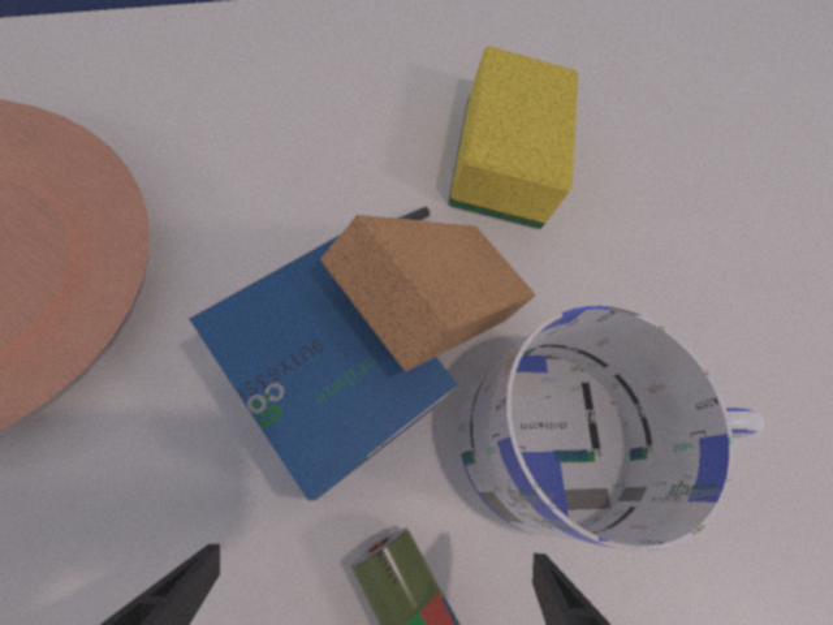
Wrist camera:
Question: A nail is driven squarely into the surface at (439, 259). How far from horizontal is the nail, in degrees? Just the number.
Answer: 47

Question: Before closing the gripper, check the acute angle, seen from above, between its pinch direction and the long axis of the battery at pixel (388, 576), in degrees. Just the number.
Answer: 57

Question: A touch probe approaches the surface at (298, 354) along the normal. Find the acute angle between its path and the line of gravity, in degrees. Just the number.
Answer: 0

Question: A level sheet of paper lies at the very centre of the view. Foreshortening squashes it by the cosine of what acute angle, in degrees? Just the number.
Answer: 24

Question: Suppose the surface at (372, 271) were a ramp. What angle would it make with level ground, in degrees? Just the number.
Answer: 47

